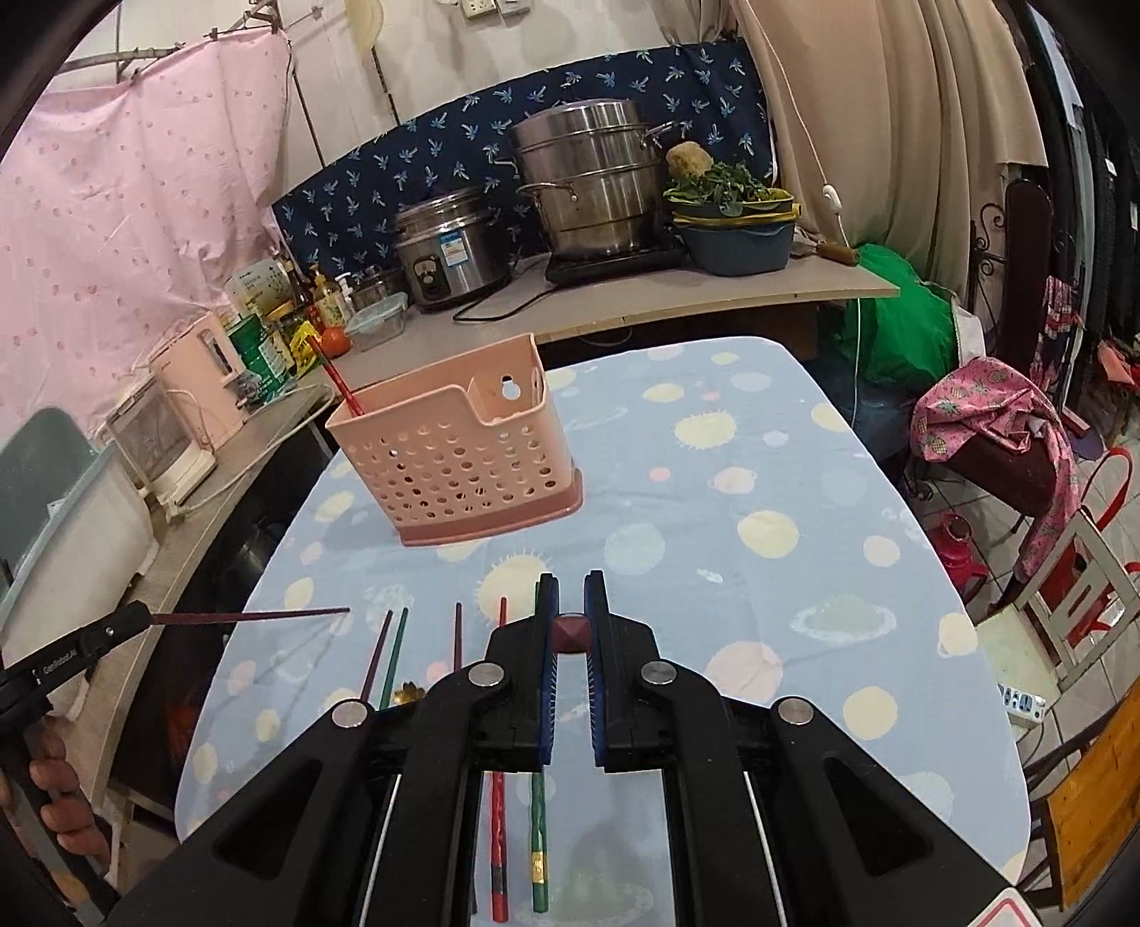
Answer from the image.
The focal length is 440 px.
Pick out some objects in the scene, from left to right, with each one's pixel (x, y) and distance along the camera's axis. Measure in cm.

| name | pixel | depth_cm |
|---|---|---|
| green can | [258, 352] | 76.8 |
| clear plastic container | [384, 320] | 85.2 |
| silver rice cooker | [449, 250] | 83.8 |
| pink plastic basket | [472, 445] | 33.5 |
| stainless steel steamer pot | [593, 170] | 65.8 |
| blue plastic basin | [751, 250] | 63.7 |
| green plastic bag | [909, 339] | 66.4 |

